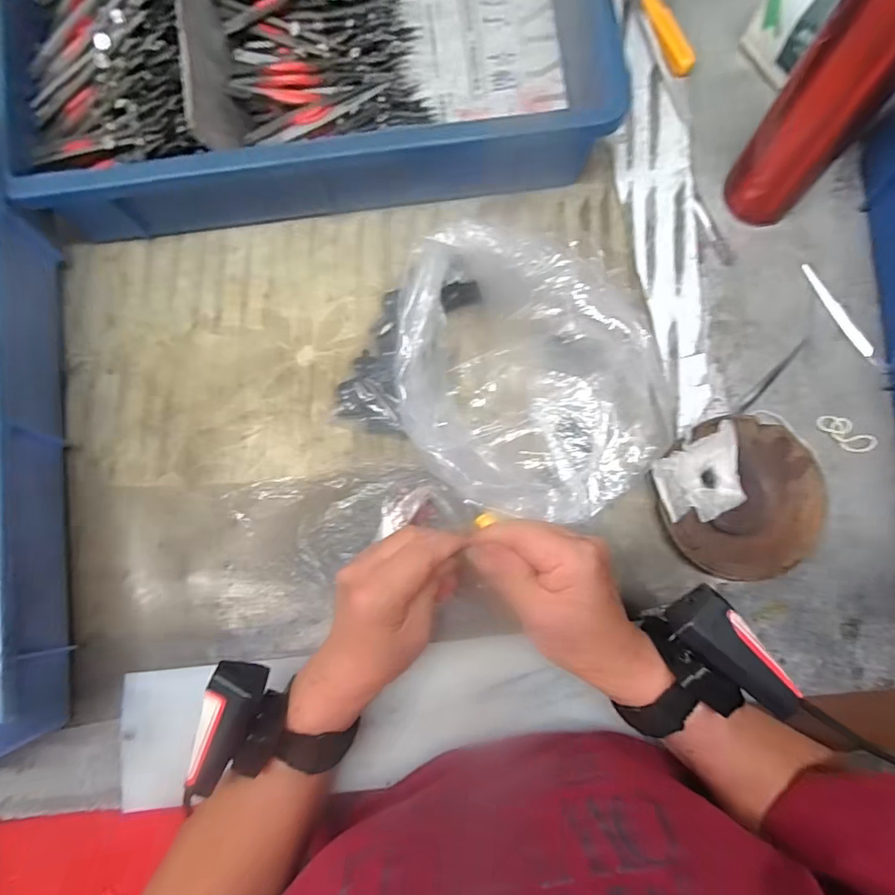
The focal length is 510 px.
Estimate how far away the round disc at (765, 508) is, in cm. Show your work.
Endpoints: (657, 498), (828, 498)
Real size ≈ 12.3 cm
Size in pixels = 828 - 657 = 171 px
Depth = focal length · real size / size in pixels = 510 · 12.3 / 171 = 36.7 cm
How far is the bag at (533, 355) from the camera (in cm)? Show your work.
Endpoints: (531, 235), (531, 520)
Real size ≈ 19.3 cm
Size in pixels = 520 - 235 = 285 px
Depth = focal length · real size / size in pixels = 510 · 19.3 / 285 = 34.5 cm
